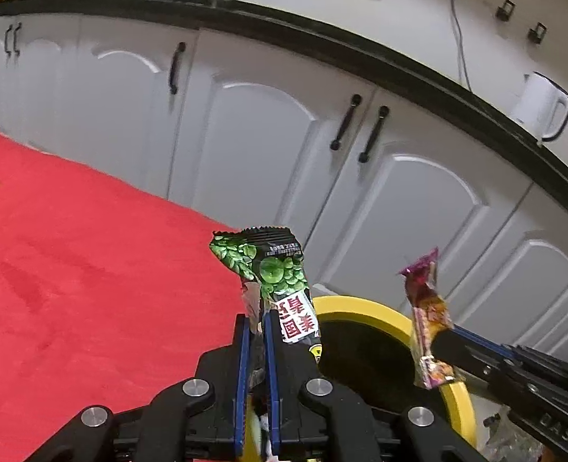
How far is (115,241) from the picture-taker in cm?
22.9

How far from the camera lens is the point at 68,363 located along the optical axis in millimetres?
146

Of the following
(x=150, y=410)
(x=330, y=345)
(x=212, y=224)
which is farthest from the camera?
(x=330, y=345)

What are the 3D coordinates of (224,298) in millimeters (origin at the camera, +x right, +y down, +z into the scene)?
(-43, 49, 230)

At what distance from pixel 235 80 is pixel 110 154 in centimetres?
45.2

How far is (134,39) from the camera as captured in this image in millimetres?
622

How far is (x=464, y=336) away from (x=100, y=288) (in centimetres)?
23.3

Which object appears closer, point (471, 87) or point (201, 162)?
point (201, 162)

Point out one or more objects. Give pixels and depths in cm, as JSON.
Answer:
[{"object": "green snack wrapper", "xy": [277, 281], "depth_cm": 13.6}]

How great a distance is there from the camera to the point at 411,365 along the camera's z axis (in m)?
0.34

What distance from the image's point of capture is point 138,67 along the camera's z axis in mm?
660

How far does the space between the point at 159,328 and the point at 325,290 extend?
0.69m

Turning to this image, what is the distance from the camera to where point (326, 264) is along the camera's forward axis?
0.81m

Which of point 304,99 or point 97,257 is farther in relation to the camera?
point 304,99

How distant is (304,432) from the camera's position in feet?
0.21

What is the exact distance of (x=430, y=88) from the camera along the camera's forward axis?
0.51 m

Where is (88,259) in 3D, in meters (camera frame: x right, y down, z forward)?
(-0.143, 0.020, 0.207)

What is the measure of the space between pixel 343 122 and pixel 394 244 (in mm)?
301
